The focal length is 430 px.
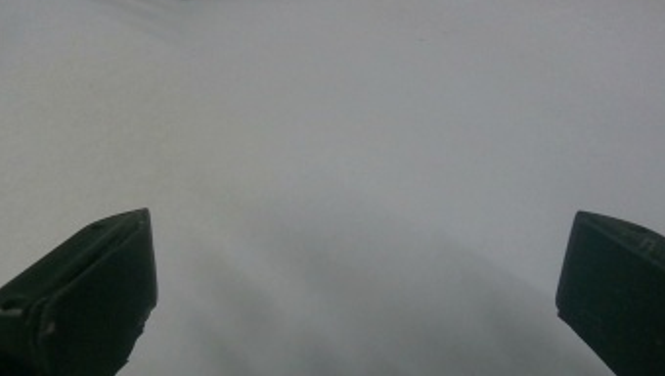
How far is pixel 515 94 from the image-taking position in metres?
0.22

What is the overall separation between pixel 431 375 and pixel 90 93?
0.21 m

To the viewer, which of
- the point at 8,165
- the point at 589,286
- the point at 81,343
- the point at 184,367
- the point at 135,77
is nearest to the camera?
the point at 81,343

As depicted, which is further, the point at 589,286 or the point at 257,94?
the point at 257,94

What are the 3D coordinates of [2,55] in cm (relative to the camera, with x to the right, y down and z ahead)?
(-19.6, -7.9, 24.4)

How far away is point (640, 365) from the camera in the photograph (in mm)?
73

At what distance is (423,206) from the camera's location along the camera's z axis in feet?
0.57

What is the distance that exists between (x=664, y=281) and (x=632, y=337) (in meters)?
0.01

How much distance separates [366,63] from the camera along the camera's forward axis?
23.8 cm

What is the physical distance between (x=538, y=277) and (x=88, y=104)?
0.22 m

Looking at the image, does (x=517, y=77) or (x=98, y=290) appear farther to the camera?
(x=517, y=77)

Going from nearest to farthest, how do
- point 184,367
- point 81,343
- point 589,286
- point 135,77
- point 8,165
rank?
point 81,343 < point 589,286 < point 184,367 < point 8,165 < point 135,77

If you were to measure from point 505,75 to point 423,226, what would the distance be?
0.374ft

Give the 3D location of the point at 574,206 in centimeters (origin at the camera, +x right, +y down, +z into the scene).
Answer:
(9.7, 0.8, 17.4)

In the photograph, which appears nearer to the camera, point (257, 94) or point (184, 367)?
point (184, 367)

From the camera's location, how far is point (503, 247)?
161mm

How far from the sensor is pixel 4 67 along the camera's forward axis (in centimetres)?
23.7

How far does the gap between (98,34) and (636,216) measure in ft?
0.98

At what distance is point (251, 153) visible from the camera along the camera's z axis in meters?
0.19

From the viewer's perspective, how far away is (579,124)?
0.21m

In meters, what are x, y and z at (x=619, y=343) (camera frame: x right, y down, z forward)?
(0.051, 0.028, 0.077)

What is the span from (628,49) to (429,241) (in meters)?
0.18

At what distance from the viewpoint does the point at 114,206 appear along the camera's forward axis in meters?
0.17
